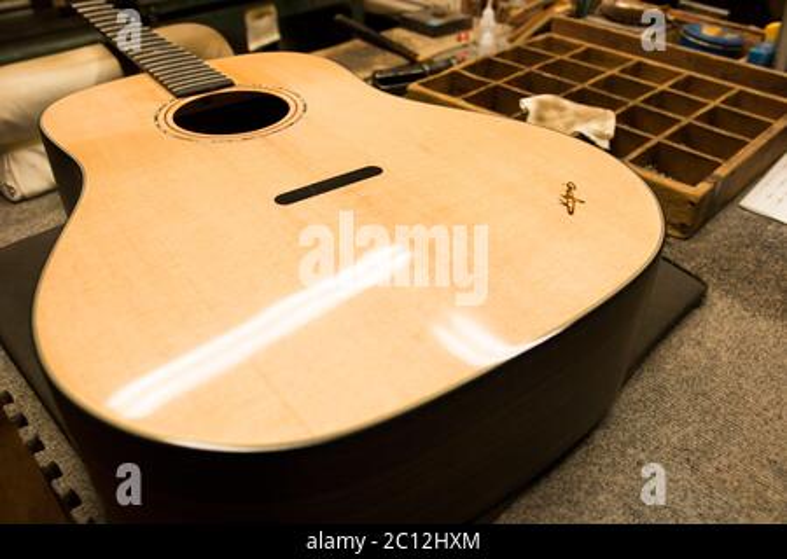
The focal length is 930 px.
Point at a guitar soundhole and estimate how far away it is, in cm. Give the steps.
Location: (231, 112)
Edge pixels: (172, 117), (289, 107)
Size in the image = √((289 − 172)² + (117 − 107)²) = 117 px
True size ≈ 10.8 cm
Distance = focal length × true size / size in the image = 930 × 10.8 / 117 = 85.8 cm
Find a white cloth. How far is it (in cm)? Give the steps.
Location: (571, 117)
Edge pixels: (520, 103), (614, 130)
Size in the image = √((614 − 520)² + (130 − 103)²) = 98 px
True size ≈ 9.5 cm
Distance = focal length × true size / size in the image = 930 × 9.5 / 98 = 90.2 cm
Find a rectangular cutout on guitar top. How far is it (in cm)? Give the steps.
Location: (327, 186)
Edge pixels: (275, 201), (380, 168)
Size in the image = √((380 − 275)² + (201 − 168)²) = 110 px
True size ≈ 8.0 cm
Distance = focal length × true size / size in the image = 930 × 8.0 / 110 = 67.6 cm
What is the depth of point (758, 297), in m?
0.78
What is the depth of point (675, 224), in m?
0.82
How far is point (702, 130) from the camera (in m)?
0.86
